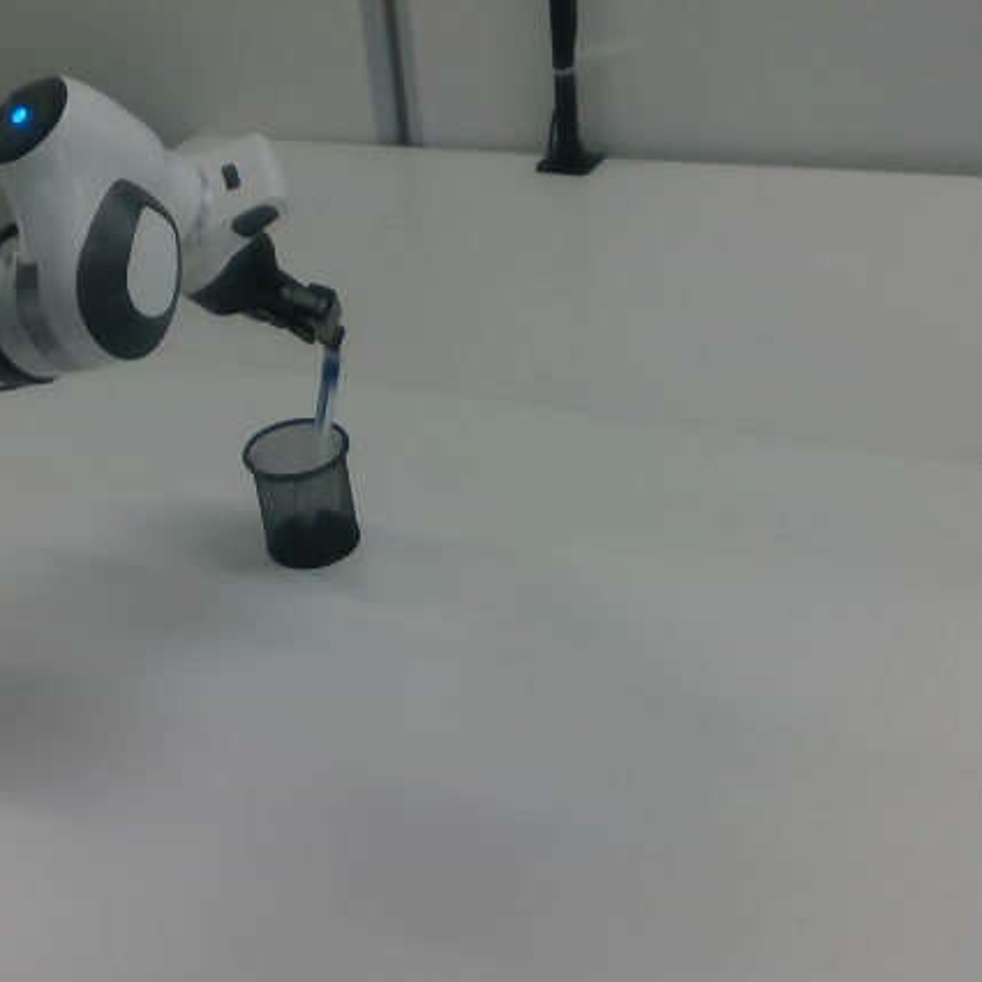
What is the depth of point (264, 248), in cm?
103.4
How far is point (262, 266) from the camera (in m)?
1.031
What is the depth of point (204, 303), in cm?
103.7
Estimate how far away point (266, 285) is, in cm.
104.0
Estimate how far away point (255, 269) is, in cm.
102.5
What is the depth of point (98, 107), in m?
0.886
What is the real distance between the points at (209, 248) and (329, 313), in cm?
13.6
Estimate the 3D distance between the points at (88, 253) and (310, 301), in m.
0.233
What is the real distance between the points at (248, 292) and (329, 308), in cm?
6.8
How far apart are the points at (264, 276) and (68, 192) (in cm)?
20.3
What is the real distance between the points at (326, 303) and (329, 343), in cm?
9.0
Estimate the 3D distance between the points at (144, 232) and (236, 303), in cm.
16.3
